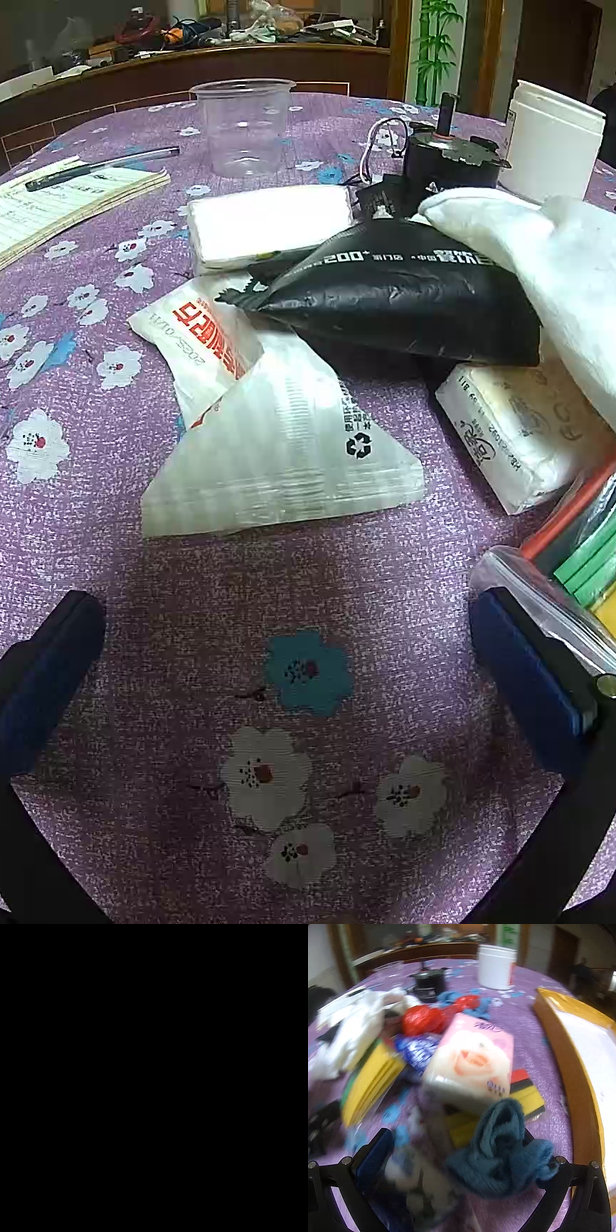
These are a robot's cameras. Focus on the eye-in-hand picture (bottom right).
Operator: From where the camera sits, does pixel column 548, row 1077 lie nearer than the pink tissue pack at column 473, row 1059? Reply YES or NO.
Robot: NO
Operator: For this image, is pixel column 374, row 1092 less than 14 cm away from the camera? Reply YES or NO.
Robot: YES
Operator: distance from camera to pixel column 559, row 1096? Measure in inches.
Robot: 5.2 in
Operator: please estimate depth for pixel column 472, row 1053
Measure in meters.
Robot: 0.101 m
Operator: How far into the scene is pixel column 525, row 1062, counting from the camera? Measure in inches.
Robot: 6.2 in
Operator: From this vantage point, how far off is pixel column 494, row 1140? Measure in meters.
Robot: 0.079 m
